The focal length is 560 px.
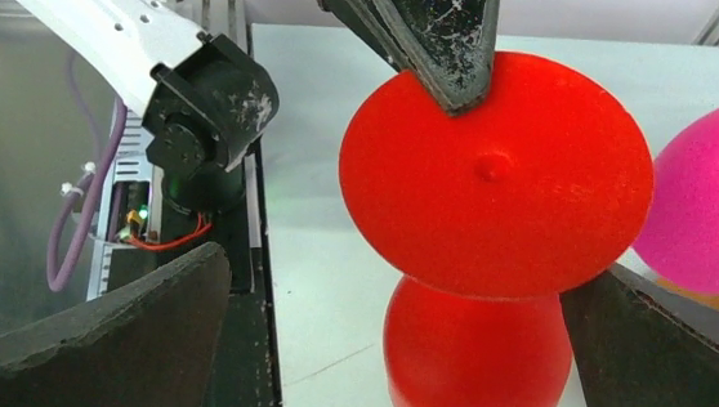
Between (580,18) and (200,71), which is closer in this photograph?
(200,71)

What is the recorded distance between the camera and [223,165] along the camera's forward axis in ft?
1.322

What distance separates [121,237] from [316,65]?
0.295 metres

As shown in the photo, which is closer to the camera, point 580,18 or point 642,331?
point 642,331

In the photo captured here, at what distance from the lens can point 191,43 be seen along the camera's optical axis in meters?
0.388

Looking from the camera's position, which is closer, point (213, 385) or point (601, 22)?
point (213, 385)

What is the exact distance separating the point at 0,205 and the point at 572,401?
18.94 inches

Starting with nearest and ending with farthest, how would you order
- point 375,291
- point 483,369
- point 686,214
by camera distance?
1. point 483,369
2. point 686,214
3. point 375,291

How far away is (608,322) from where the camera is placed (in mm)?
110

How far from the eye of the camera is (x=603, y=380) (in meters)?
0.113

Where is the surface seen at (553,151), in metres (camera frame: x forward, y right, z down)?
(0.133, 0.048, -0.013)

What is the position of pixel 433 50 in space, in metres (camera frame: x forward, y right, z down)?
(0.146, 0.020, -0.041)

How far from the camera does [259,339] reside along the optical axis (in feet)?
1.388

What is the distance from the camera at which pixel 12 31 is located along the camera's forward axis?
589 millimetres

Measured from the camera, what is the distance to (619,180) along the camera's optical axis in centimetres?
12.5

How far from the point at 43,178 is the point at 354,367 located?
0.307 meters

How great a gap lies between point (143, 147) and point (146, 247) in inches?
4.67

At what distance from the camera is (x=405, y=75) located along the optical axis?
152mm

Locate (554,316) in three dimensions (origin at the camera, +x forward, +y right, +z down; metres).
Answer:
(0.190, 0.068, 0.039)

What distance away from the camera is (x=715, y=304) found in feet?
1.554

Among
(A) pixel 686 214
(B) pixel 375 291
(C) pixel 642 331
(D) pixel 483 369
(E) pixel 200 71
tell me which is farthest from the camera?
(B) pixel 375 291

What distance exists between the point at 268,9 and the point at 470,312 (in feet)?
1.996

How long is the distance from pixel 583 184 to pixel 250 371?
1.090 ft
